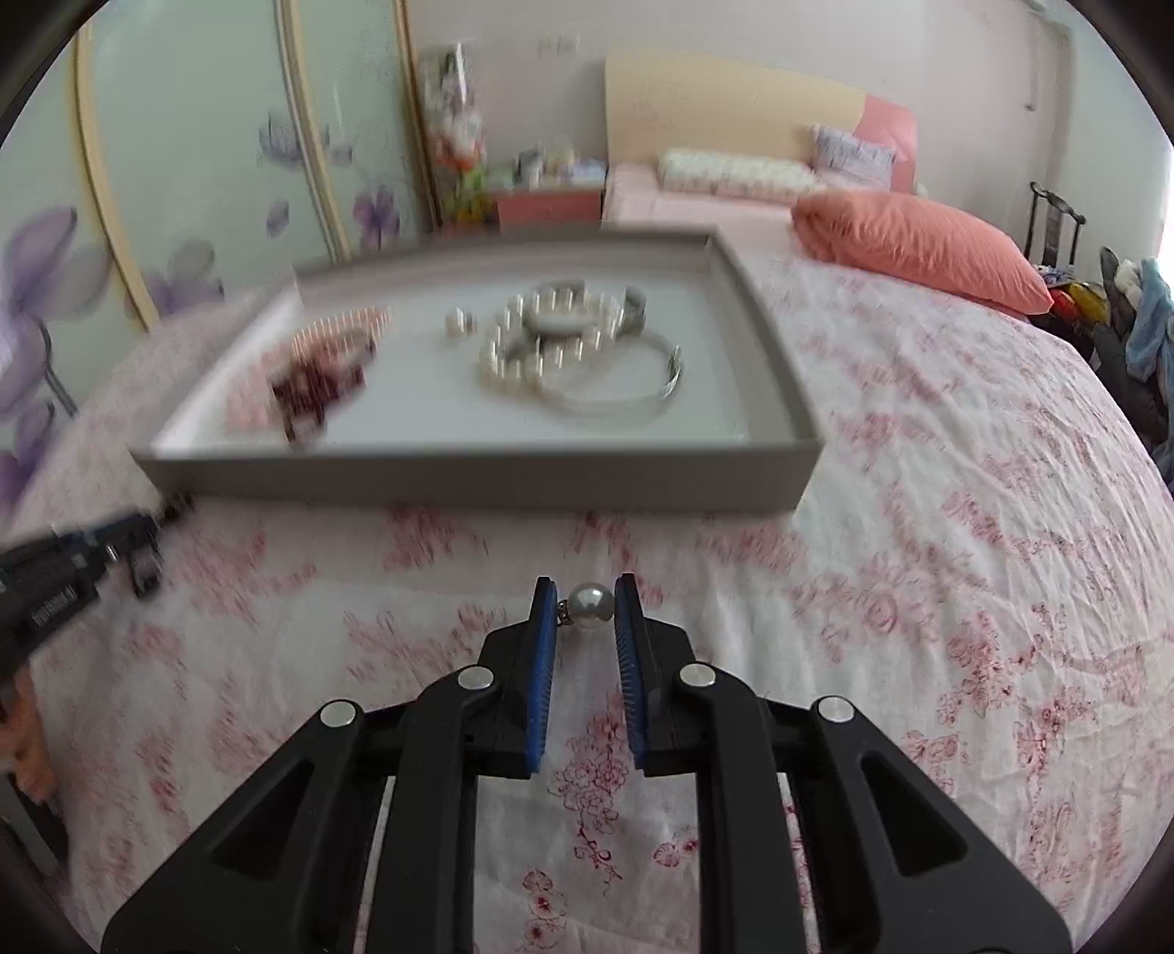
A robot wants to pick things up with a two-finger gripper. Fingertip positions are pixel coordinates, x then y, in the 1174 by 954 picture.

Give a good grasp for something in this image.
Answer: [[440, 324], [483, 329]]

